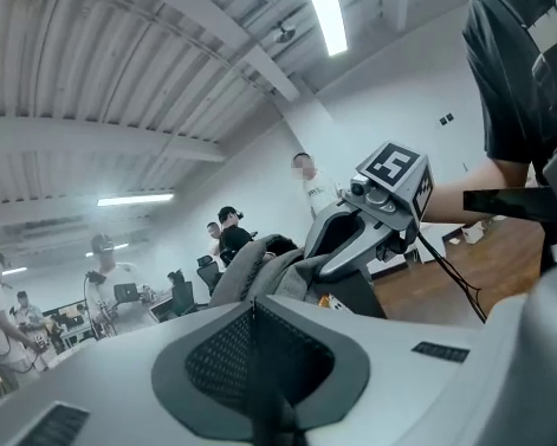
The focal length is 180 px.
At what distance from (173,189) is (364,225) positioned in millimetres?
4507

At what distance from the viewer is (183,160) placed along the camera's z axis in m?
2.98

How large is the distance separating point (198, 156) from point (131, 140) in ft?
3.77

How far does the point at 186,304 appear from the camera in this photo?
8.236 feet

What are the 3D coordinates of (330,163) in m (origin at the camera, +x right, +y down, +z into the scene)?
(0.755, -0.834, 2.444)

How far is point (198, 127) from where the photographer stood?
2394mm

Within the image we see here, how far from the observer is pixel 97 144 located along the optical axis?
122.8cm

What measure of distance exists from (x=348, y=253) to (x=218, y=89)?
262.0 centimetres

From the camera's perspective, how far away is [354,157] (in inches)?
91.93

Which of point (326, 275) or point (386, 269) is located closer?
point (326, 275)

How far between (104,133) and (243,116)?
215.9cm

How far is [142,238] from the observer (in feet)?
14.06

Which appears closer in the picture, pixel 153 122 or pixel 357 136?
pixel 153 122

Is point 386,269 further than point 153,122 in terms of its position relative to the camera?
Yes

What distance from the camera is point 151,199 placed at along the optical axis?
2.52 meters

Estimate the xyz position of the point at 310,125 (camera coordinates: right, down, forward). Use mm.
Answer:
(503, -1436, 2440)

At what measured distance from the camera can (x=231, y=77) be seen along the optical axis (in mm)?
1828
